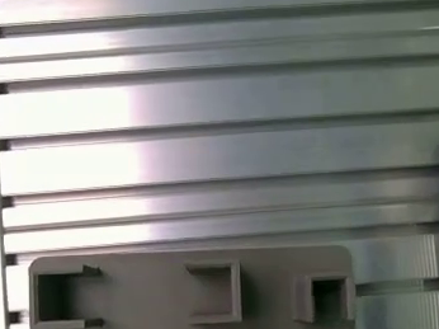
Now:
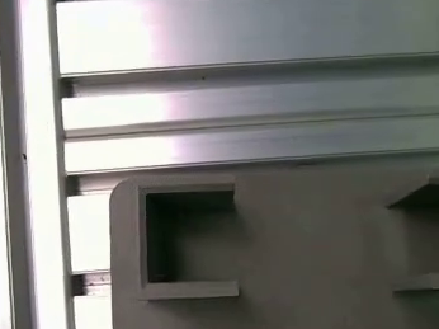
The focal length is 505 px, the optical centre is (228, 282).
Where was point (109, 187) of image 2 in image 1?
[31, 259]
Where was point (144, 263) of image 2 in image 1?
[36, 311]
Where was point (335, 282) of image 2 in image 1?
[158, 316]
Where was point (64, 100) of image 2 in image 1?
[3, 210]
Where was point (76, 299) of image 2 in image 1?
[11, 326]
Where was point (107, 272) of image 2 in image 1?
[27, 311]
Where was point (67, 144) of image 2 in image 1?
[6, 235]
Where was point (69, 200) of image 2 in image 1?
[7, 268]
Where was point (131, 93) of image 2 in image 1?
[42, 205]
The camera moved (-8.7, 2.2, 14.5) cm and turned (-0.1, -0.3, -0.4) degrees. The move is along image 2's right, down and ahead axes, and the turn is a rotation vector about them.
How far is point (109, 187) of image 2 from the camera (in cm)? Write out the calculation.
In image 1: (31, 259)
Lens distortion: small
With the camera's turn undone = (31, 259) rotated by (0.1, 0.3, 0.4) degrees = (34, 257)
Shift in x = 34 - 109 = -75 px
Pixels from centre = 34 - 228 = -194 px
Depth = (focal length * move right - pixels from centre * move ahead) / shift = (505 * (-8.7) - (-194) * 14.5) / (-75) = (-4393.5 - (-2813)) / (-75) = -1580.5 / (-75) = 21.1 cm
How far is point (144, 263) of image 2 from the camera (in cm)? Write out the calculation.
In image 1: (36, 311)
Lens distortion: small
With the camera's turn undone = (36, 311) rotated by (0.1, 0.3, 0.4) degrees = (39, 309)
Shift in x = 39 - 144 = -105 px
Pixels from centre = 39 - 228 = -189 px
Depth = (focal length * move right - pixels from centre * move ahead) / shift = (505 * (-8.7) - (-189) * 14.5) / (-105) = (-4393.5 - (-2740.5)) / (-105) = -1653 / (-105) = 15.7 cm
